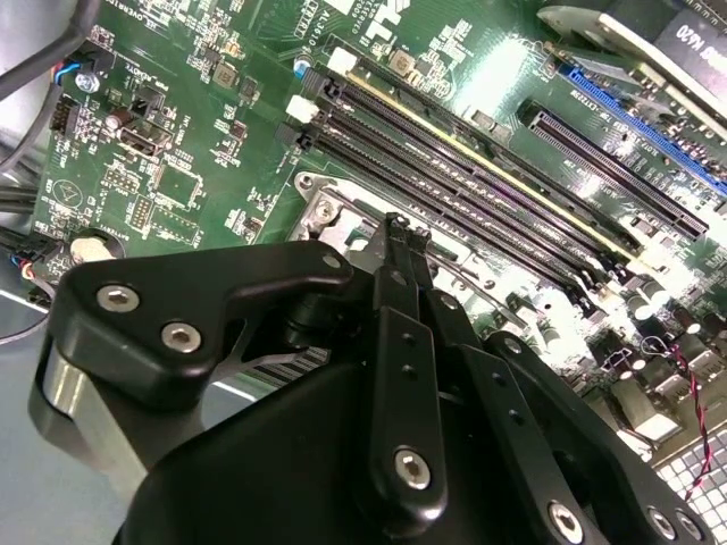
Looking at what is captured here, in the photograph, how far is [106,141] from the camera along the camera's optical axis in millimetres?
177

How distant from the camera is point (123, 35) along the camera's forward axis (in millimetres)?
156

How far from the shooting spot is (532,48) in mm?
155

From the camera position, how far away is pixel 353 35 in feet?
0.507

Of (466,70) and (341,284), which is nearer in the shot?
(341,284)

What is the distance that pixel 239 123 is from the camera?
0.171 metres

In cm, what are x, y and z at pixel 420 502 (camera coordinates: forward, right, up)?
(6.0, 0.8, -3.1)

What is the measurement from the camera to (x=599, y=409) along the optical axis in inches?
9.09

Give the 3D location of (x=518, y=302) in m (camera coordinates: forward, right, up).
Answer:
(0.207, 0.072, -0.015)

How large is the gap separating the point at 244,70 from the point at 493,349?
12.8cm

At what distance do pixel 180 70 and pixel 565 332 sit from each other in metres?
0.203

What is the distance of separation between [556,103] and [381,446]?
14.8 centimetres

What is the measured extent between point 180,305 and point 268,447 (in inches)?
1.16

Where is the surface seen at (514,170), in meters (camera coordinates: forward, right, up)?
(0.176, 0.060, 0.039)

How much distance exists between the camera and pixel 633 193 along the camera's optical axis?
0.171 metres

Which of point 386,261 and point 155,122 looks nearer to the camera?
point 386,261

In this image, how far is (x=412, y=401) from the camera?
0.252ft

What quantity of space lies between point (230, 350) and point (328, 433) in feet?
0.108

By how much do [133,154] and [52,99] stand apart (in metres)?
0.032

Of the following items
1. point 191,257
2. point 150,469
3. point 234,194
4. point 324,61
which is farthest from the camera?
point 234,194

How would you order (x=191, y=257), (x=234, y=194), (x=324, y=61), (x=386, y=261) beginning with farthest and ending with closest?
(x=234, y=194) → (x=324, y=61) → (x=386, y=261) → (x=191, y=257)

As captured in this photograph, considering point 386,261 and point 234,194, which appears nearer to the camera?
point 386,261

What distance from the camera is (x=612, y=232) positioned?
0.186 metres
